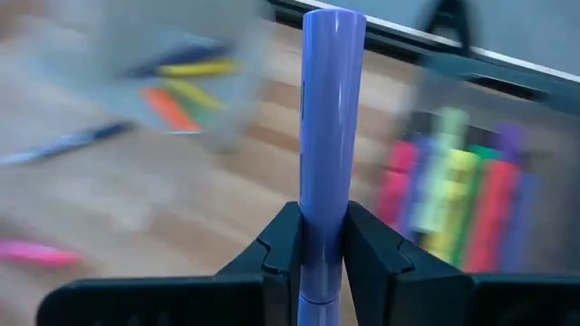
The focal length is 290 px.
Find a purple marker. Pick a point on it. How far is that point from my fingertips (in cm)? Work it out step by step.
Where the fingertips would meet: pixel (324, 213), depth ≈ 10.9 cm
Purple marker: pixel (335, 26), depth ≈ 7.6 cm
Forward = object depth - fingertip depth = 7.6 - 10.9 = -3.3 cm
Right of the fingertips ≈ 0.0 cm
Down from the fingertips ≈ -5.4 cm
Distance = √(forward² + right² + down²) = √((-3.3)² + 0.0² + (-5.4)²) = 6.3 cm
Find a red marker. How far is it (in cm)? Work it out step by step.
Position in the image: (496, 195)
Edge pixels: (475, 214), (507, 221)
Size in pixels = √((507 - 475)² + (221 - 214)²) = 33 px
Actual size ≈ 2.7 cm
Distance from the camera = focal length × actual size / size in pixels = 290 × 2.7 / 33 = 23.7 cm
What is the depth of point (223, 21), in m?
0.303
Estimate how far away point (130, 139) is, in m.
0.320
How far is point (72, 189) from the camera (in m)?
0.310
